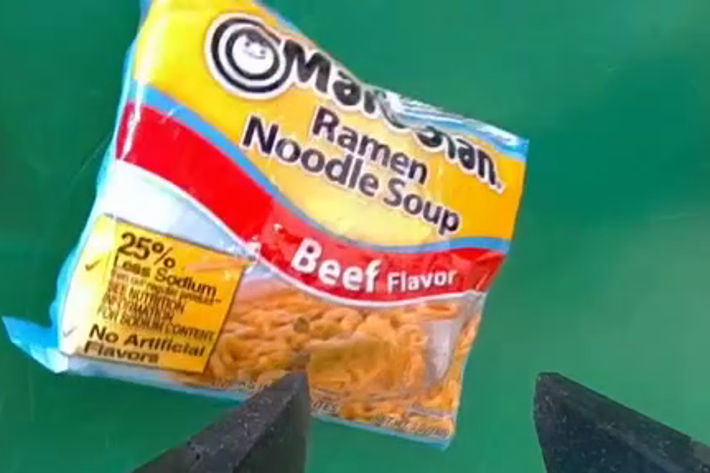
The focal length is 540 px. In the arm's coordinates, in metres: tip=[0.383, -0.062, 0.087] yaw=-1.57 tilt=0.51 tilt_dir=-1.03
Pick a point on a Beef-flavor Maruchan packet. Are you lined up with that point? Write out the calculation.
Beef-flavor Maruchan packet: pixel (289, 248)
Going straight down, the gripper lands at: (332, 352)
Offset right in the picture ≈ -0.014 m
Offset up in the picture ≈ 0.030 m
Picture right, in the arm's axes = (cos(yaw), sin(yaw)) = (cos(-1.57), sin(-1.57)) = (0.001, -1.000)
Picture up, in the arm's axes = (-sin(yaw), cos(yaw)) = (1.000, 0.001)
Move = offset right × picture right + offset up × picture up = -0.014 × (0.001, -1.000) + 0.030 × (1.000, 0.001) = (0.030, 0.014) m
New position = tip + move = (0.383, -0.062) + (0.030, 0.014) = (0.413, -0.048) m
Distance to move = √(0.030² + 0.014²) = 0.033 m
Lined up (within 0.02 m)? 0.033 ≥ 0.02, so no
